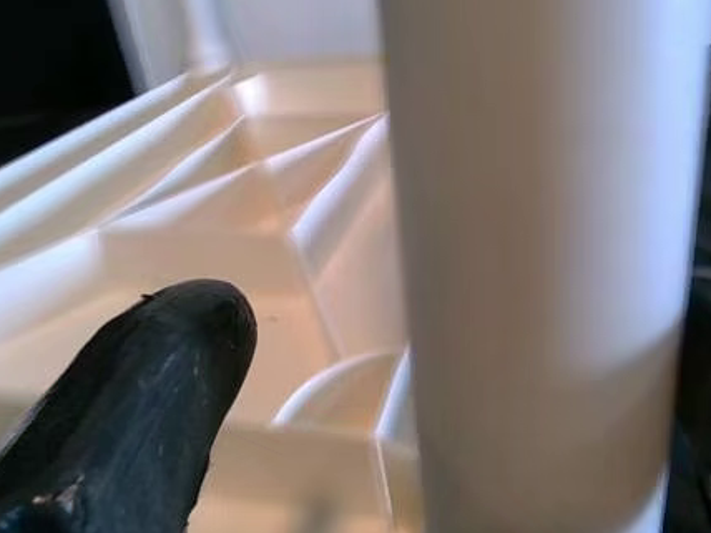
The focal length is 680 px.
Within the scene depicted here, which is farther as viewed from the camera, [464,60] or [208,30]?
[208,30]

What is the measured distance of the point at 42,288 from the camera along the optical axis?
10.50 inches

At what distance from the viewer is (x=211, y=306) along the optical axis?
0.297ft

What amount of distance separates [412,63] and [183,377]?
42 millimetres

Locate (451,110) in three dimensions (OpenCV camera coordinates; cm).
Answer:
(1.0, -1.6, 6.6)

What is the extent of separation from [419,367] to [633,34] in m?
0.045

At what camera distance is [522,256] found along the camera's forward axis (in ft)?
0.225

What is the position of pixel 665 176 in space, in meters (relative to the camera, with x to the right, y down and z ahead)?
(0.031, -0.009, 0.065)

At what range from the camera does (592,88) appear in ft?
0.196

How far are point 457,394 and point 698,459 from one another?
3.0cm

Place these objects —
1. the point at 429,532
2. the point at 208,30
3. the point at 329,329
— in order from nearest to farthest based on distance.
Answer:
1. the point at 429,532
2. the point at 329,329
3. the point at 208,30

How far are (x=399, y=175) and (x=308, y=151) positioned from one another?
0.951ft

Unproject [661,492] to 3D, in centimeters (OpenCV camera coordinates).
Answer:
(4.1, 3.0, 8.8)

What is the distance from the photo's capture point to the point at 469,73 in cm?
6.4

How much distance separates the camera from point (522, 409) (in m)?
0.075

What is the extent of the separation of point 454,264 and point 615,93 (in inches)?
0.97

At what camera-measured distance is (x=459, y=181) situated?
6.9 centimetres

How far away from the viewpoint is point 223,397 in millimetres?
87

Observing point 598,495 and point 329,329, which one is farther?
point 329,329

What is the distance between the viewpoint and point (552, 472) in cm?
7.7

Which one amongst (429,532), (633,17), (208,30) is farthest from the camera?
(208,30)

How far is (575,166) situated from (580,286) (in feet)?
0.043

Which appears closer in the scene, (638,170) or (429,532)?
(638,170)
